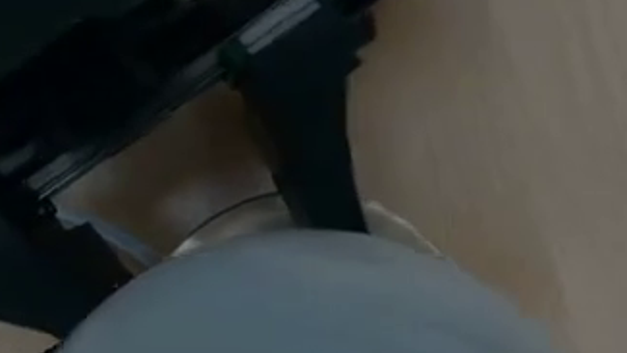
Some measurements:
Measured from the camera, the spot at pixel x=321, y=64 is 142mm away.
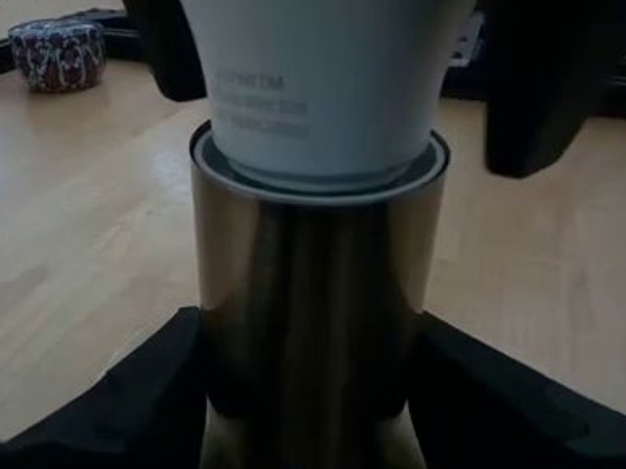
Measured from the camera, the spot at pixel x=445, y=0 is 63mm away.
